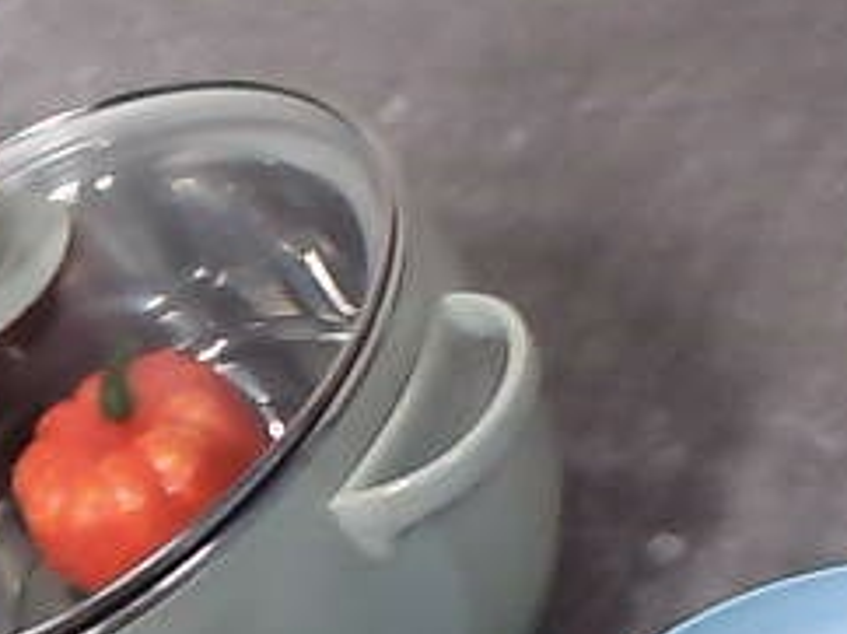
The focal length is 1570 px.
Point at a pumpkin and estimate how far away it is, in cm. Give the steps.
Position in the image: (138, 467)
Edge pixels: (33, 537), (227, 381)
Size in the image = sqrt((227 - 33)^2 + (537 - 381)^2) = 249 px
Actual size: about 7.4 cm
Distance from the camera = focal length * actual size / size in the image = 1570 * 7.4 / 249 = 46.7 cm
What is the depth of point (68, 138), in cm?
49.6
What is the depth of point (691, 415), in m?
0.508
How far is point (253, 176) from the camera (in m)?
0.482
